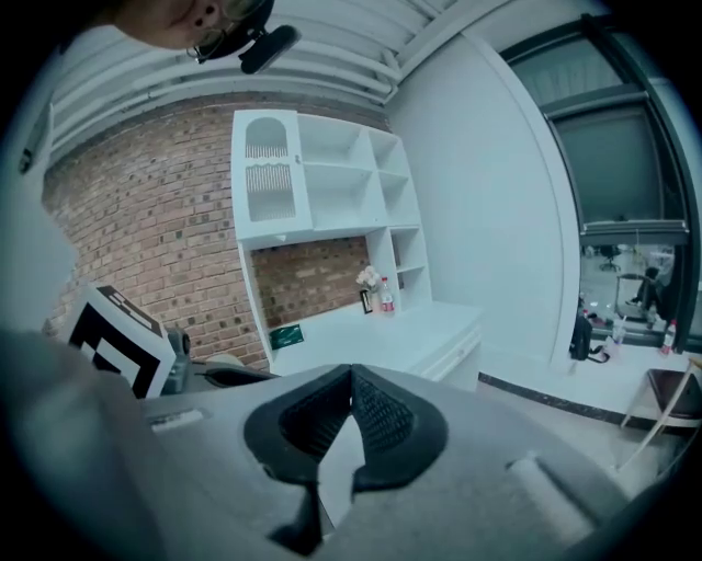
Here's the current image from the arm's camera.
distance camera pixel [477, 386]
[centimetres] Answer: Depth: 97.3 cm.
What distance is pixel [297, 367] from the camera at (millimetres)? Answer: Close to 561 mm.
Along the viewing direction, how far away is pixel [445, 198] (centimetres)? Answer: Maybe 104.2 cm.
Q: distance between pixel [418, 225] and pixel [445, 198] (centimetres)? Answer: approx 36.0 cm
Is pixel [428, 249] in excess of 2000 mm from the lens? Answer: Nope.
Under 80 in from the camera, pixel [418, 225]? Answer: Yep.
